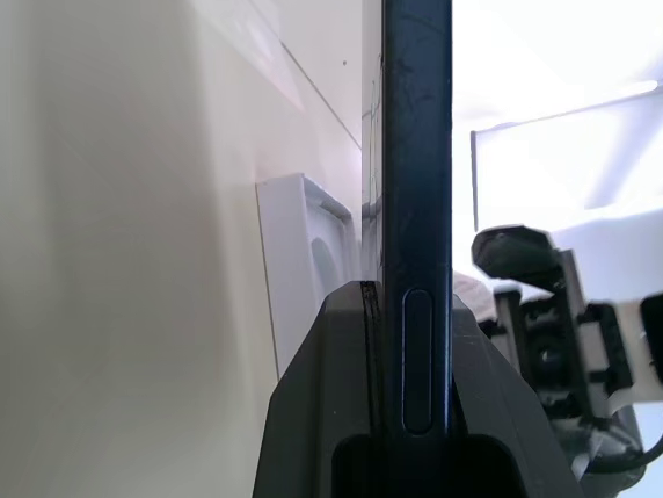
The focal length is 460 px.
larger camera distance pixel 355,409 or pixel 521,310: pixel 521,310
depth reading for pixel 511,404: 65 millimetres
pixel 254,186 depth (from camera): 232 millimetres
pixel 474,361 camera depth: 71 millimetres
nearer of pixel 540,434 and pixel 70,105: pixel 540,434
